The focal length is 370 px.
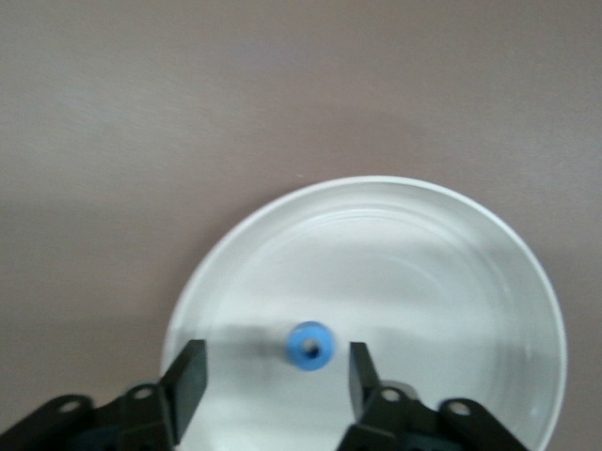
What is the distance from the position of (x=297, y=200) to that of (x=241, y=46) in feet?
0.28

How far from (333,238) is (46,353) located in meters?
0.17

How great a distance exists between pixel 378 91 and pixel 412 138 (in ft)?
0.10

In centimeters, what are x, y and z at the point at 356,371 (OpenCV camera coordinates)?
(1.9, 5.1, 12.9)

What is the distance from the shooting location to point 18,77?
17.9 centimetres

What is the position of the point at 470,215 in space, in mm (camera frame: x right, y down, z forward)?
(81, -5, 175)

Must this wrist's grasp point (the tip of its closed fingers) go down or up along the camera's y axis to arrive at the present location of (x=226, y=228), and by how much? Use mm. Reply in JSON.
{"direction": "up", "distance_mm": 59}

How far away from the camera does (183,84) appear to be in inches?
7.23

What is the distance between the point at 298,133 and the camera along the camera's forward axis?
0.19m

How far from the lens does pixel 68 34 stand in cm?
17.8

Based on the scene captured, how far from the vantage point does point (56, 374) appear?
0.636ft

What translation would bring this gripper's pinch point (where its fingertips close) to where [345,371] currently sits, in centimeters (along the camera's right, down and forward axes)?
(3.4, 1.9, 3.4)

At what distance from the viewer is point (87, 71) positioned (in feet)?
0.59

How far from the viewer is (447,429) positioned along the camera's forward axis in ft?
0.33

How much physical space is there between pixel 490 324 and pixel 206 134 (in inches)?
7.16

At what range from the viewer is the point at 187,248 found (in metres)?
0.19

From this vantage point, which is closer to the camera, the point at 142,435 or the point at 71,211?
the point at 142,435

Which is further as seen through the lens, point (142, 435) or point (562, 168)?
point (562, 168)

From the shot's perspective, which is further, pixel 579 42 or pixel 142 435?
pixel 579 42

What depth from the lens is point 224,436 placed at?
19.1cm

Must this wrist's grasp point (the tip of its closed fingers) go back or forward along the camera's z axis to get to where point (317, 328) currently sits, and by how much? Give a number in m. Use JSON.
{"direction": "forward", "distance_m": 0.025}

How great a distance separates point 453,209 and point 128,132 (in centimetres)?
16.7

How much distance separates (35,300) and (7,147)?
80 millimetres

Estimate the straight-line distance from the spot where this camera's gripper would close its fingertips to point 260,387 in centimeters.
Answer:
4.3

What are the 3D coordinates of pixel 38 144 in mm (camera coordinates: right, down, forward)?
(-134, -42, 182)
